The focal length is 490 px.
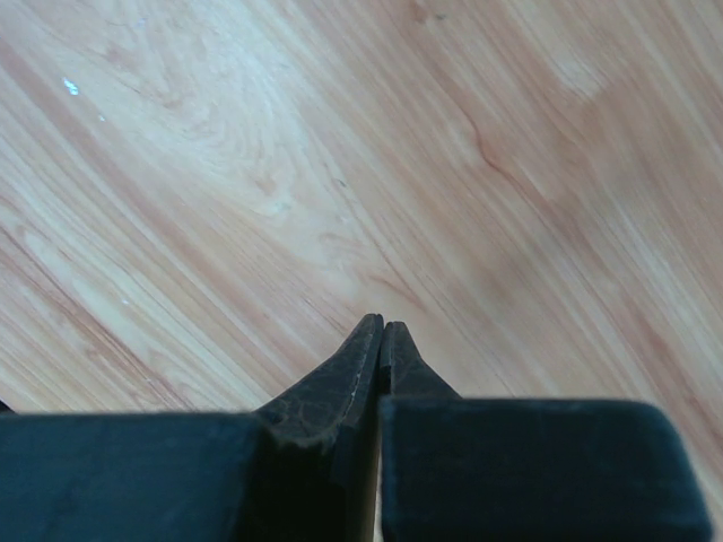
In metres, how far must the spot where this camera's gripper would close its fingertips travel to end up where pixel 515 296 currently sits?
0.08

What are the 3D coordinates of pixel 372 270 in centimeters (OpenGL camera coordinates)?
(0.5, 0.0, -20.9)

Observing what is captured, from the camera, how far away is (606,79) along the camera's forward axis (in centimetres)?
17.8

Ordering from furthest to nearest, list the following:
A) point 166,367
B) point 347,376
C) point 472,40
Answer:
1. point 166,367
2. point 472,40
3. point 347,376

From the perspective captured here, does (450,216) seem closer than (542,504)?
No

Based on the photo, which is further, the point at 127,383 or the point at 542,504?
the point at 127,383

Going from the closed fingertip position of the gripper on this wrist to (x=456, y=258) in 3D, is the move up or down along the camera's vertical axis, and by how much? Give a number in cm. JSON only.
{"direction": "up", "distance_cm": 2.3}

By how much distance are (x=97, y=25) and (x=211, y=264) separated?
10.2 cm

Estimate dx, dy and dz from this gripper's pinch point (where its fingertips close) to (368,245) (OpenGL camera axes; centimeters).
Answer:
(-0.4, 2.8, -5.7)

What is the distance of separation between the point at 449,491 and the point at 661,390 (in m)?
0.23

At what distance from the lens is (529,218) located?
196 mm

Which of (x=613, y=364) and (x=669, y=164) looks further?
(x=613, y=364)

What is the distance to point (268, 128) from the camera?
19.8 centimetres

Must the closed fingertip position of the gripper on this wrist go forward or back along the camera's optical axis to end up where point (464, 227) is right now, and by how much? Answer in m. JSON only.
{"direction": "forward", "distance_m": 0.050}

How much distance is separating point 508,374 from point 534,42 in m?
0.14

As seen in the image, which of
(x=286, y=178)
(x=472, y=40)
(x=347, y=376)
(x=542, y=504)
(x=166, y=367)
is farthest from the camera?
(x=166, y=367)

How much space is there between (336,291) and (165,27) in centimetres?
12.3

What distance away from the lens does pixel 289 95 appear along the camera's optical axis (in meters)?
0.19

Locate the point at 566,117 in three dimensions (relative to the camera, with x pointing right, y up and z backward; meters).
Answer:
(0.081, 0.060, -0.183)

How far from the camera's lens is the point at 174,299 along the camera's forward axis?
223mm

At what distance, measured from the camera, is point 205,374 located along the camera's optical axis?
0.761ft

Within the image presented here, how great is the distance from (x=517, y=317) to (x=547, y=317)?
0.042ft

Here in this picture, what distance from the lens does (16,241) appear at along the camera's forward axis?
224 mm

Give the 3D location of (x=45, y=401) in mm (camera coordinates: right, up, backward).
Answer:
(-151, -63, -245)

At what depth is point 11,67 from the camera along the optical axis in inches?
7.99

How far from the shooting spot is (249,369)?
22.9 cm

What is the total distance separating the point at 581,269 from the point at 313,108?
12.9 centimetres
